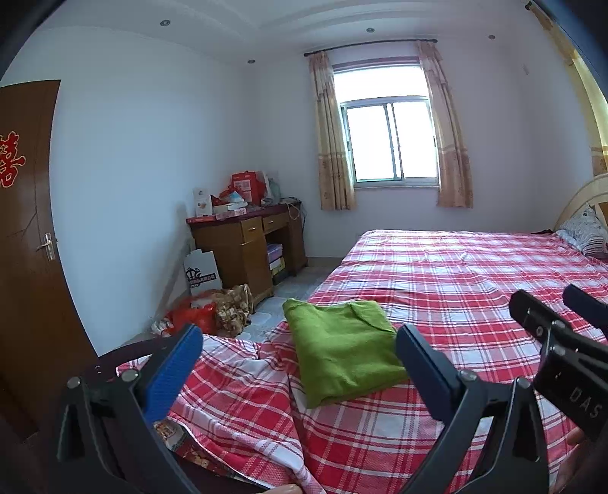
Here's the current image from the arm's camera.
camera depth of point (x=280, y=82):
224.4 cm.
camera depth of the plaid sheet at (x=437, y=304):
55.5 cm.
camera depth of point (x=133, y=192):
134.1 cm.
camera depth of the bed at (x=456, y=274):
71.4 cm.
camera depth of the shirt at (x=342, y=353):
38.5 cm.
